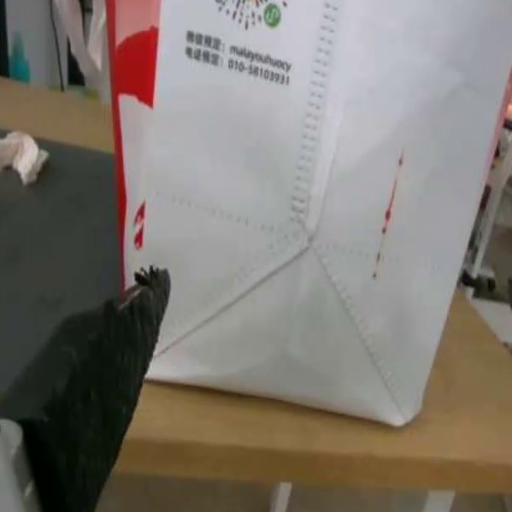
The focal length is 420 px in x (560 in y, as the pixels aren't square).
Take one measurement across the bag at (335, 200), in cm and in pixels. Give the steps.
Physical size: about 21.9 cm
Opposite edges: (121, 200), (478, 200)
Size in pixels = 478 - 121 = 357 px
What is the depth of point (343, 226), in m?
0.243
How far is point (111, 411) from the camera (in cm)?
9.2
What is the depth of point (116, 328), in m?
0.096
